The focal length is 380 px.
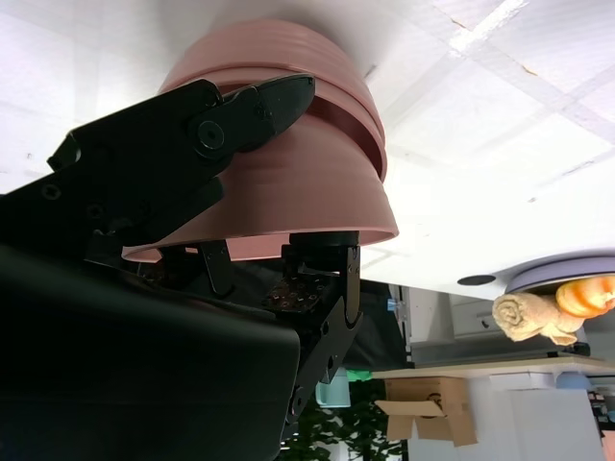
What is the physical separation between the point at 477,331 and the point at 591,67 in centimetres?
157.2

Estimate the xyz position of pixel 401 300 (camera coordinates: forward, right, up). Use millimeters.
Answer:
(1033, 247, -182)

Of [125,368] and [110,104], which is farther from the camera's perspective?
[110,104]

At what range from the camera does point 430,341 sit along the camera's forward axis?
176.9 cm

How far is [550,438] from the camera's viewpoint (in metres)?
1.523

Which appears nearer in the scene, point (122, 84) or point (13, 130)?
point (122, 84)

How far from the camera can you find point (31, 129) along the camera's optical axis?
271mm

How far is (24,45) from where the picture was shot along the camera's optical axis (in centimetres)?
20.7

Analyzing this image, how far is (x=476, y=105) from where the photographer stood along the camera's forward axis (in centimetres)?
25.0

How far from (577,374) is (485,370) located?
12.93 inches

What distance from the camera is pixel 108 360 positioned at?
0.064 meters

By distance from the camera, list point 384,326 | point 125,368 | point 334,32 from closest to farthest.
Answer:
point 125,368 → point 334,32 → point 384,326

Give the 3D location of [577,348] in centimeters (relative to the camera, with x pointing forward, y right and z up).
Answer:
(135.6, 96.5, -41.6)

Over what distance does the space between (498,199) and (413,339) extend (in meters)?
1.616

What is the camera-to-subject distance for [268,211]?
0.126m

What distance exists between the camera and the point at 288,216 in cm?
12.6

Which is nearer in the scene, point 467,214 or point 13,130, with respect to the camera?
point 13,130

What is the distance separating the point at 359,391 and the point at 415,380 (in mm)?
1710

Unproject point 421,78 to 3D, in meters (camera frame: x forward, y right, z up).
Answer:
(0.234, 0.069, 0.096)

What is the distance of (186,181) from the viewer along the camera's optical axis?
0.307 ft

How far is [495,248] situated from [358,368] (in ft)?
1.847

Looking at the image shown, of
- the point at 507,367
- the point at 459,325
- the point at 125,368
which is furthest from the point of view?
the point at 459,325

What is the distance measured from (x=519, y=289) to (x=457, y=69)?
0.389 meters
